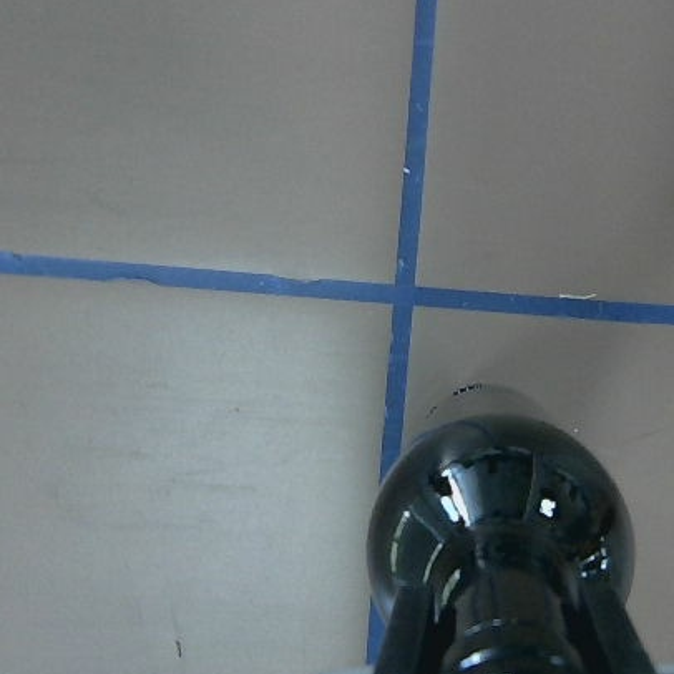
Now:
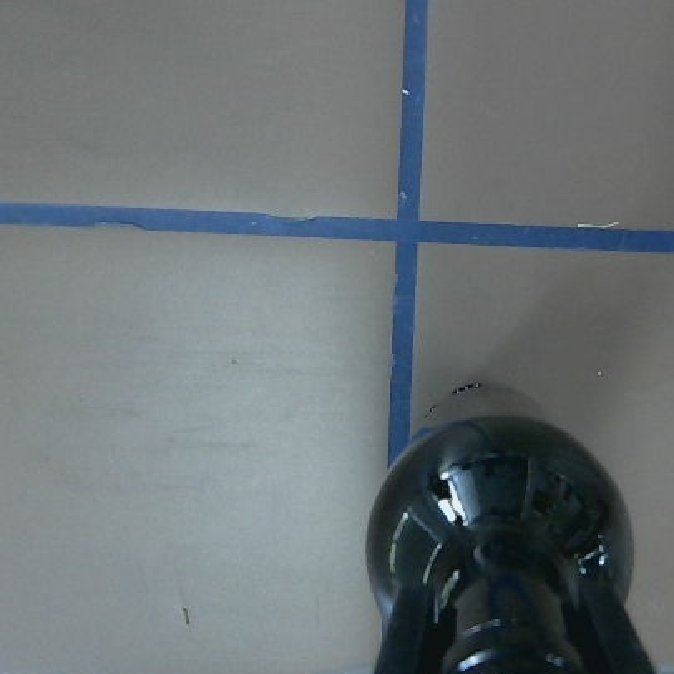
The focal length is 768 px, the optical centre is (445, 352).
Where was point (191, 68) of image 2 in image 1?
[212, 141]
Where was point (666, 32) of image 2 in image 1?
[643, 126]
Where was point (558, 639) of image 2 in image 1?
on the gripper
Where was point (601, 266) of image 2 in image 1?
[580, 333]
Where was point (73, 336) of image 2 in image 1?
[87, 381]
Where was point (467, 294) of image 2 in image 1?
[456, 354]
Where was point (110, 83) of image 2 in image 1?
[136, 151]
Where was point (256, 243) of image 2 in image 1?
[263, 301]
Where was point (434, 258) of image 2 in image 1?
[427, 320]
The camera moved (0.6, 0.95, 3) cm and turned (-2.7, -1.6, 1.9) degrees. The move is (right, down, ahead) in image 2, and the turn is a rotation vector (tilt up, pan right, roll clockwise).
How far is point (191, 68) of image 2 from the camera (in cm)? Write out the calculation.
Match in image 1: (212, 141)
Lens distortion: small
Corrected for the turn = (212, 141) rotated by (2.7, 1.6, -1.9) degrees = (225, 111)
Parallax in y = 111 - 68 = 43 px
Pixels from centre = 111 - 352 = -241 px
Depth = (focal length · move down - pixels from centre · move ahead) / parallax = (768 · 0.95 - (-241) · 3) / 43 = (729.6 - (-723)) / 43 = 1452.6 / 43 = 33.8 cm
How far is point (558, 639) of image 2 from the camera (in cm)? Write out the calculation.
Match in image 1: it moves with the camera, so can't triangulate
Depth by eye ≈ 12.8 cm
